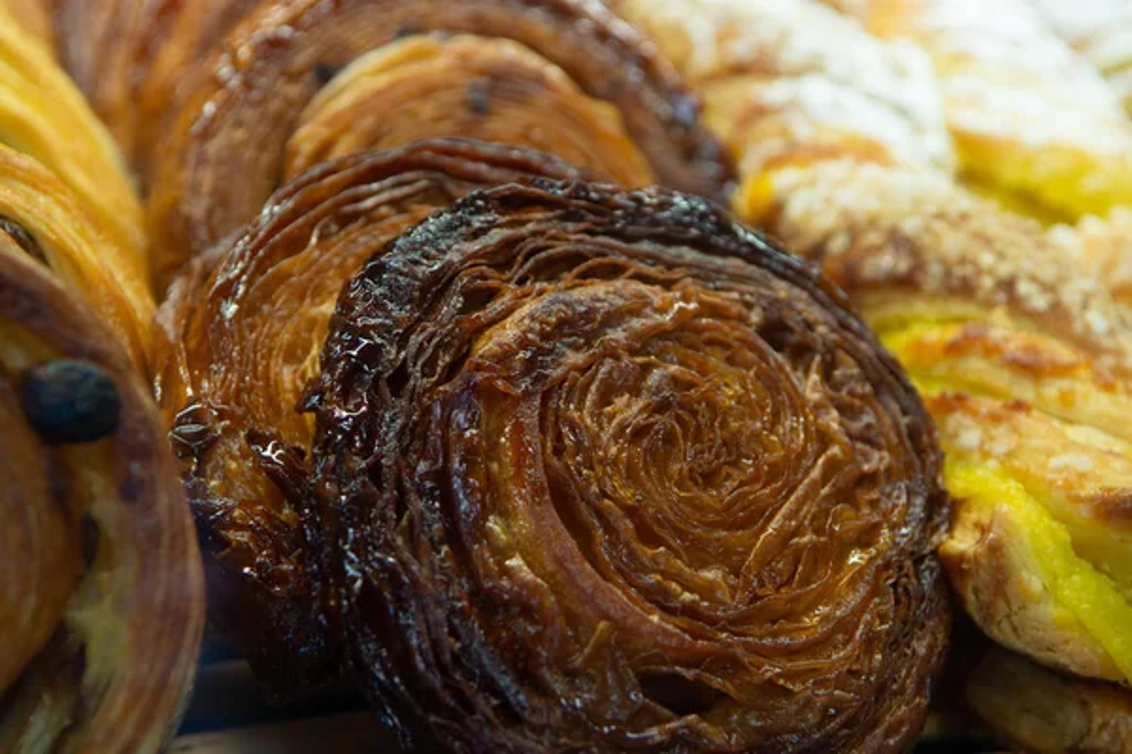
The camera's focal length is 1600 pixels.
foreground pick, the surface at (238, 609) vs the chocolate chip near (70, 402): chocolate chip near (70, 402)
lens-to-pastry near (270, 368) distance (centimetres): 27.5
estimated depth of the surface at (1108, 624) (centimetres): 27.1
